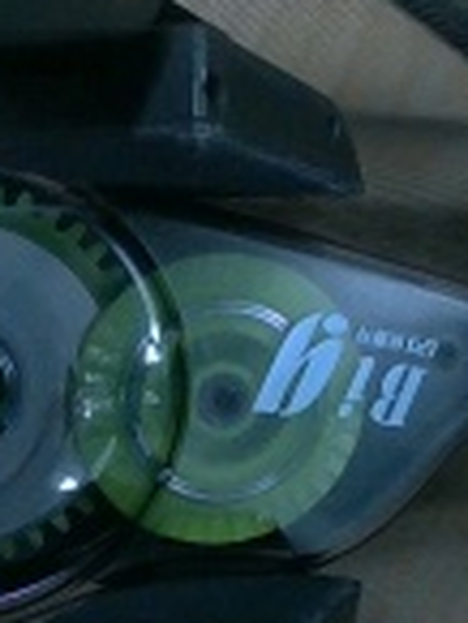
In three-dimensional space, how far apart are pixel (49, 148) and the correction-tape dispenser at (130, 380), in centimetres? Best guess: 2.0 centimeters.
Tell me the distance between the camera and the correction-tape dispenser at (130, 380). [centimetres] 8.1 centimeters.
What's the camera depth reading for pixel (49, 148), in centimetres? About 7.8 centimeters.
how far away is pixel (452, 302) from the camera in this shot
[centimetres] Depth: 9.3 centimeters.
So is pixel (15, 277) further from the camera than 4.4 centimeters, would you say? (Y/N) Y
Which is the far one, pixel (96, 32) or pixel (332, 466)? Pixel (332, 466) is more distant.
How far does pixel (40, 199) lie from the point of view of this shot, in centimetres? It's 8.3 centimeters away.
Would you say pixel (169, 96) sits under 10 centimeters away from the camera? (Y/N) Y
